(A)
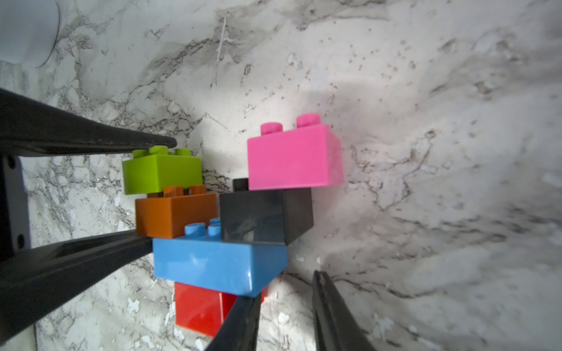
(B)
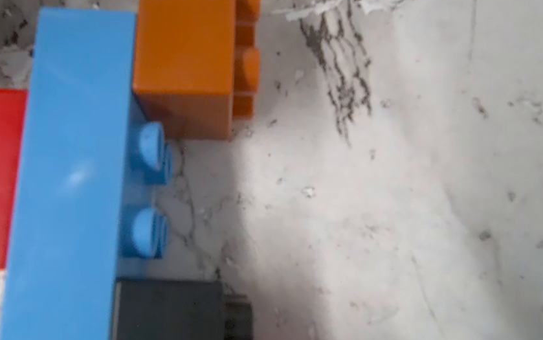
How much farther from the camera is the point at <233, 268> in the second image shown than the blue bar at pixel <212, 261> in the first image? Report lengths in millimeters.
23

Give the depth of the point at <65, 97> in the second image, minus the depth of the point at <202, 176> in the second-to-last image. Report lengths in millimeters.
-57

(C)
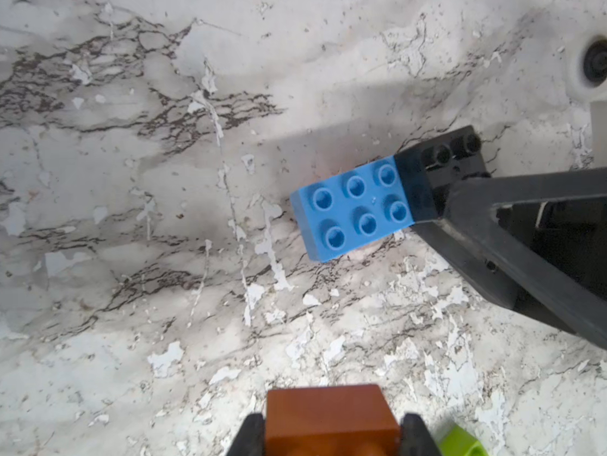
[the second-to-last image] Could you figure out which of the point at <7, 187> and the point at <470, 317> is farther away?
point at <470, 317>

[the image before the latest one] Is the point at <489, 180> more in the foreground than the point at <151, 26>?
no

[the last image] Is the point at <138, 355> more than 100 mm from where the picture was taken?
yes

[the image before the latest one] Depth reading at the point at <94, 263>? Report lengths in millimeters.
73

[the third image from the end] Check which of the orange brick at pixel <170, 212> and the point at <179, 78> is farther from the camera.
point at <179, 78>

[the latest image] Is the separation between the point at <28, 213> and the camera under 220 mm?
yes

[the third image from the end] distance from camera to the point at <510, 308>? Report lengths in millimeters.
71

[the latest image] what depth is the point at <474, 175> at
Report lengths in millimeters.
154

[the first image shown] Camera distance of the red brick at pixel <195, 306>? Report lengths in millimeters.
95

